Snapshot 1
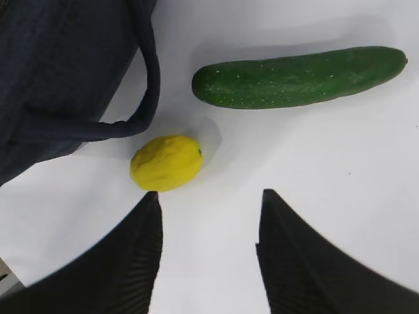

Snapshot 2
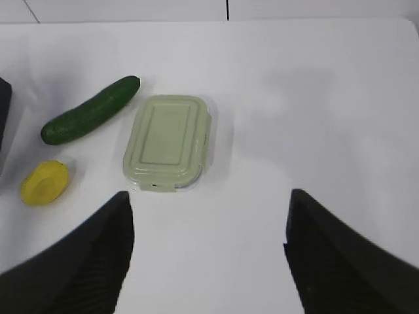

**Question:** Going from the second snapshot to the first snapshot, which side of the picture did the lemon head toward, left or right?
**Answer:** right

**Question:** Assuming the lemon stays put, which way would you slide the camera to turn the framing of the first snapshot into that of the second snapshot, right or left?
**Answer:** right

